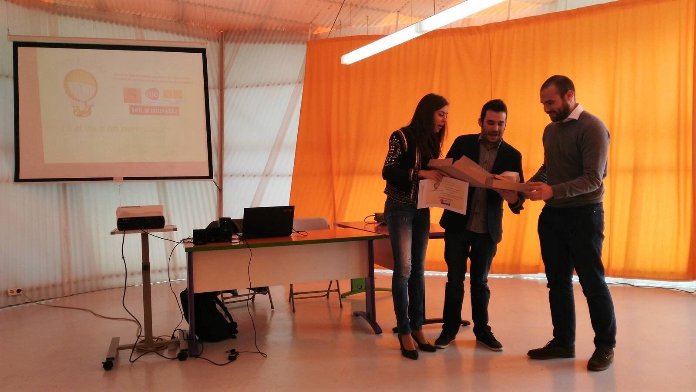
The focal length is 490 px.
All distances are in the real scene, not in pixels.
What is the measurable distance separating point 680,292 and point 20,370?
18.5ft

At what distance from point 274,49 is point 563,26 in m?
3.57

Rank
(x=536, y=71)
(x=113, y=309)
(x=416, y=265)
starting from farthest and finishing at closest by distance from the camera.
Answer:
(x=536, y=71) → (x=113, y=309) → (x=416, y=265)

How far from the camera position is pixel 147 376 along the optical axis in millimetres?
2994

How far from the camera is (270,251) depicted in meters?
3.64

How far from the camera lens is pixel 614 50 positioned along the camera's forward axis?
17.0 feet

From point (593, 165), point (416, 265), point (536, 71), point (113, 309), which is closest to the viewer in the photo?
point (593, 165)

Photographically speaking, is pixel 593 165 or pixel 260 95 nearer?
pixel 593 165

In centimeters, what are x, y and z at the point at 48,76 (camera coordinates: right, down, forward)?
(-310, -124, 509)

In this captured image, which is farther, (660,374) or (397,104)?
(397,104)

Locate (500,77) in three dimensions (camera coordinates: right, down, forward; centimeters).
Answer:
(178, -138, 574)

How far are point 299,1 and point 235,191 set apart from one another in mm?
2576

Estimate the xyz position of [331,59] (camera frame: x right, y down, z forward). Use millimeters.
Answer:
(-208, -1760, 6348)

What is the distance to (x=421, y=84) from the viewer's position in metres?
6.11

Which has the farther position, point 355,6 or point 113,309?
point 355,6

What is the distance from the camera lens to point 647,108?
5055mm

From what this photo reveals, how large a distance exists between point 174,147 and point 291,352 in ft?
10.4

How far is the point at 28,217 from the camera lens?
5.08 metres

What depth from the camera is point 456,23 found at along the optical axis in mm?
6129

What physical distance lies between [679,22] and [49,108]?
21.1 ft

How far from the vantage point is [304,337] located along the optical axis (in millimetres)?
3686

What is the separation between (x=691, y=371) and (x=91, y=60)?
5.85 m

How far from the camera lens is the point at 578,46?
5.34 metres
